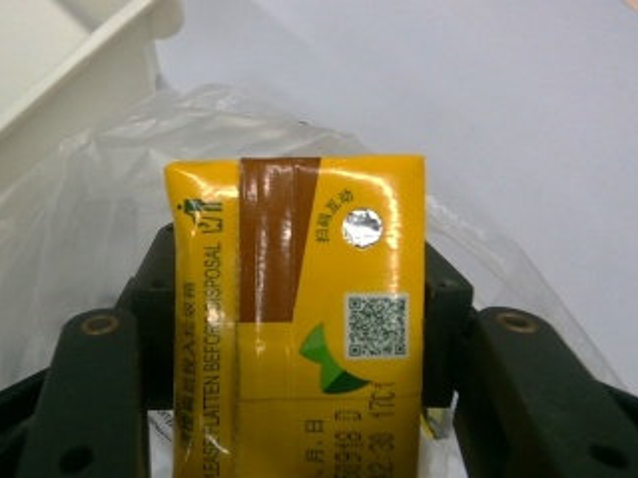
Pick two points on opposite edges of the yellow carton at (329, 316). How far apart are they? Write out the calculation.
Actual size: about 4.2 cm
Edges: (178, 316), (421, 316)
Size in pixels = 421 - 178 = 243 px
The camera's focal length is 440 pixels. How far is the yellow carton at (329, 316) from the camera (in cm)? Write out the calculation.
Depth = focal length * actual size / size in pixels = 440 * 4.2 / 243 = 7.6 cm
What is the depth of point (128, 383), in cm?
5.9
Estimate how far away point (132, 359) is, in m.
0.06
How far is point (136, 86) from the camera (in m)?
0.18
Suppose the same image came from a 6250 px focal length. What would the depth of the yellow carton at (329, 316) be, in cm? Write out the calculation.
Depth = focal length * actual size / size in pixels = 6250 * 4.2 / 243 = 108.0 cm
